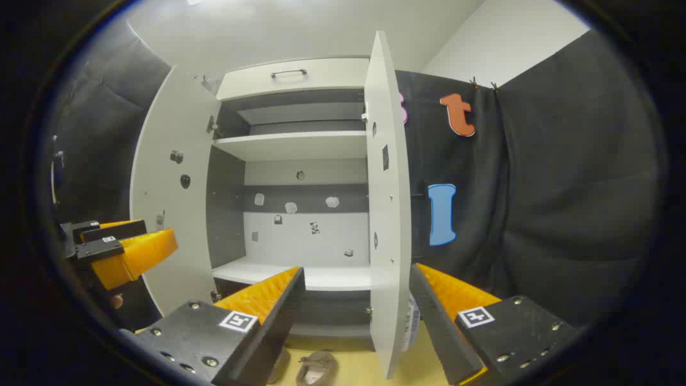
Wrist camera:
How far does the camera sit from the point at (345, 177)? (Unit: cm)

77.3 centimeters

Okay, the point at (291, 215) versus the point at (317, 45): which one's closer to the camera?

the point at (291, 215)

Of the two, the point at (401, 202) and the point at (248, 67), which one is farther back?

the point at (248, 67)

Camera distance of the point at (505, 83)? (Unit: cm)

82.0 centimeters

